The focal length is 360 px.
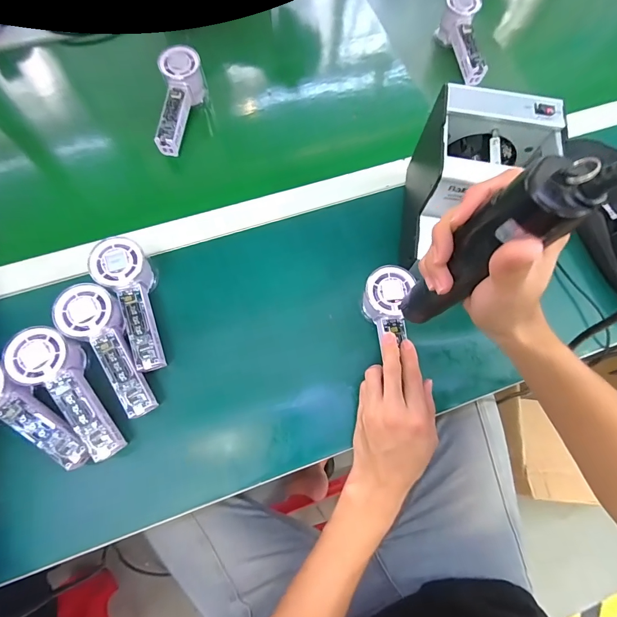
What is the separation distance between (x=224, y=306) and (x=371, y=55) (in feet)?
1.685

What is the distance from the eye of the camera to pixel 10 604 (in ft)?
1.716

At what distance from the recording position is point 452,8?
597 millimetres

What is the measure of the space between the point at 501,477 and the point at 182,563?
19.27 inches

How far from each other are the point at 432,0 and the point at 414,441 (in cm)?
94.0

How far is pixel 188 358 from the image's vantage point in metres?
0.420

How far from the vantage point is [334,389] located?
41.6 cm

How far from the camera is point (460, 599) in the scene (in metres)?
0.394

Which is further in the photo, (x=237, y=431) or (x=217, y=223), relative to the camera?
(x=217, y=223)

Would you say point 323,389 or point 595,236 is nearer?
point 323,389

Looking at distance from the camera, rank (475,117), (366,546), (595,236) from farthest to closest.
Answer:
(595,236), (475,117), (366,546)

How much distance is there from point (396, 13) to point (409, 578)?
3.302 feet

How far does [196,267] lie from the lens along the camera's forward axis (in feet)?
1.486

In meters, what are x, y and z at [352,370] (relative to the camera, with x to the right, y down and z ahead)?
(0.051, 0.073, 0.422)

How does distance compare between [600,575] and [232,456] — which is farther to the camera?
[600,575]

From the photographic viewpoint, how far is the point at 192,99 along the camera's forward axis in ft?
1.787

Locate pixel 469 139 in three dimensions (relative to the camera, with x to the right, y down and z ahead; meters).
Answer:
(0.190, -0.199, 0.424)

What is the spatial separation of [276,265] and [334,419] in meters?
0.203

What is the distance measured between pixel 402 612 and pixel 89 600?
987 mm

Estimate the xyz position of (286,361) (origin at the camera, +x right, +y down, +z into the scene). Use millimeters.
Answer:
(-26, 64, 428)

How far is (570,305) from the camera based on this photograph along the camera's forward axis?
1.528ft

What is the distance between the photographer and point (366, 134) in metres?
0.565

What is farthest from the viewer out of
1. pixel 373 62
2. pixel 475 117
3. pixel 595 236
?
pixel 373 62
